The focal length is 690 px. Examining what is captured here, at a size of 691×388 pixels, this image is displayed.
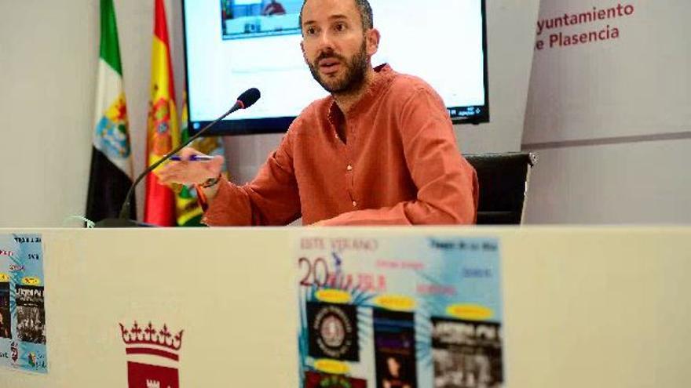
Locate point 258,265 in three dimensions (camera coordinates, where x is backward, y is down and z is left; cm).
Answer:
(-55, 6, 7)

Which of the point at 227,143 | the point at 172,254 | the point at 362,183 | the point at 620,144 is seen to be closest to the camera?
the point at 172,254

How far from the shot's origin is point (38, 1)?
3098mm

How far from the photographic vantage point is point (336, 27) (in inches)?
66.4

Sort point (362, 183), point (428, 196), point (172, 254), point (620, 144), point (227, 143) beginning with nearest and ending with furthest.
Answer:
point (172, 254) < point (428, 196) < point (362, 183) < point (620, 144) < point (227, 143)

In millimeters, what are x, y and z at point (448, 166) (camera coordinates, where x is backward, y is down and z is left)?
(-1339, -54, -201)

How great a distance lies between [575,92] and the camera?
235 centimetres

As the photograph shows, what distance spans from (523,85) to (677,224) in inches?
79.2

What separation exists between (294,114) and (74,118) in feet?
3.89

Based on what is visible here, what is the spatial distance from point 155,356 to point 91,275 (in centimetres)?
11

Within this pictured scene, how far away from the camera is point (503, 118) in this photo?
2377 mm

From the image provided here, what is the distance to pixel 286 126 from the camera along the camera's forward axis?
8.27ft

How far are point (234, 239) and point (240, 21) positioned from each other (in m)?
2.16

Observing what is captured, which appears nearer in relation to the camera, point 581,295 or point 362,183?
point 581,295

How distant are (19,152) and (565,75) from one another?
2.37 metres

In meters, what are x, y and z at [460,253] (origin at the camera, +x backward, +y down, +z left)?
(-0.47, 0.04, -0.08)

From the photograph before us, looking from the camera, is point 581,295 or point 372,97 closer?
point 581,295

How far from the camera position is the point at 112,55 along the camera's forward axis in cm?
295

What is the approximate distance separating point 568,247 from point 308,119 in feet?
4.35

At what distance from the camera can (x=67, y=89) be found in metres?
3.09

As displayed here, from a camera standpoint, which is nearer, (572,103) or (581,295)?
(581,295)

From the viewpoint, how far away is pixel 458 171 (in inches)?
52.6

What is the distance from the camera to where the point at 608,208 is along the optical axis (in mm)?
2332
